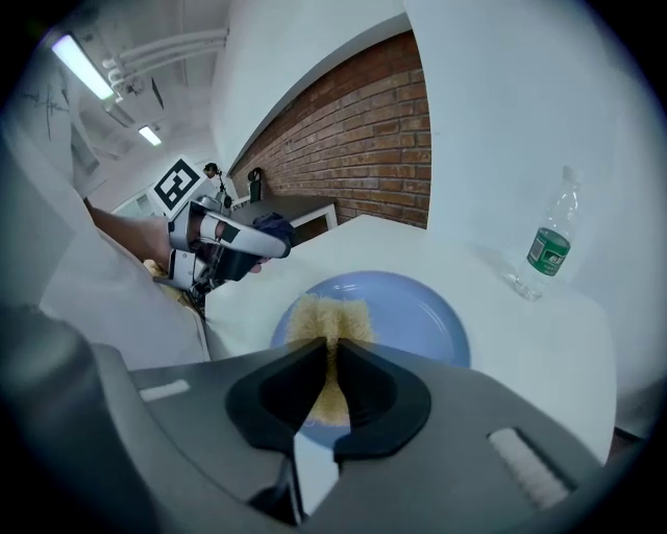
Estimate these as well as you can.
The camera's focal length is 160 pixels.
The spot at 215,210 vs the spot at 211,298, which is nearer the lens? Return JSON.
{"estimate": "spot at 215,210"}
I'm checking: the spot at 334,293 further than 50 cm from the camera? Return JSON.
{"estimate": false}
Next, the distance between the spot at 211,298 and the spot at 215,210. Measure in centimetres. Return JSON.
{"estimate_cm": 29}
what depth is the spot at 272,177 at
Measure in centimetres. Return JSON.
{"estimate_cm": 154}
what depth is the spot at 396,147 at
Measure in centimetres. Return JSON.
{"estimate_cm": 52}
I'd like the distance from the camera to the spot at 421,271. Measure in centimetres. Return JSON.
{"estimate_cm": 30}
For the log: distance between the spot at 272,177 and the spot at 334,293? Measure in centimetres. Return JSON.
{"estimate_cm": 173}
